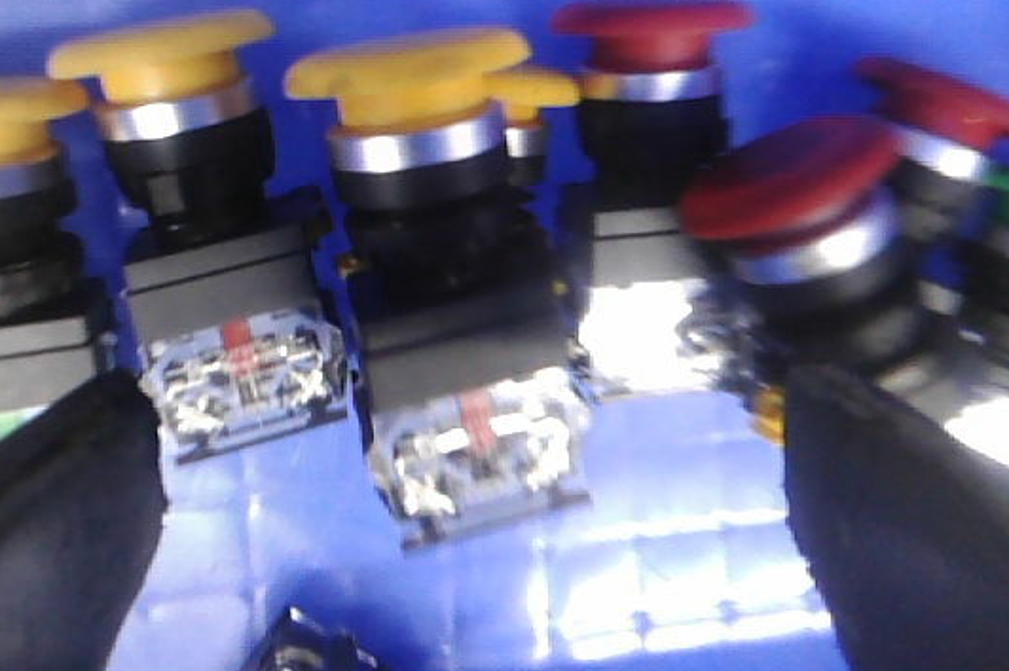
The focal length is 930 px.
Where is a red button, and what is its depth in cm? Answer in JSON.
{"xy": [649, 35], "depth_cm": 17.0}
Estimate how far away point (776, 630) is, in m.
0.229
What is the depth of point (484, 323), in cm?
14.6
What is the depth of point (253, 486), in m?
0.201
